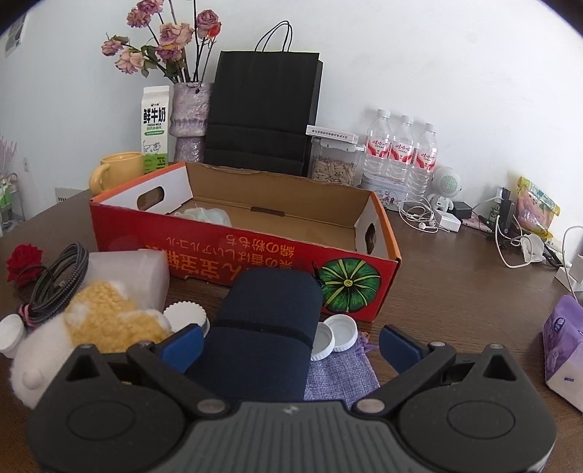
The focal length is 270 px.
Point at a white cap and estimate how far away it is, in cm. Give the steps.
Position in the image: (343, 326)
Opposite edges: (333, 334), (356, 326)
Apparent span = sqrt((356 - 333)^2 + (334 - 326)^2) = 24 px
Actual span: about 1.9 cm
Distance = focal length * actual span / apparent span = 270 * 1.9 / 24 = 21.4 cm
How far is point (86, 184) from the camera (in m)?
0.879
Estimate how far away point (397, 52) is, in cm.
49.6
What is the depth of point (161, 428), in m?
0.044
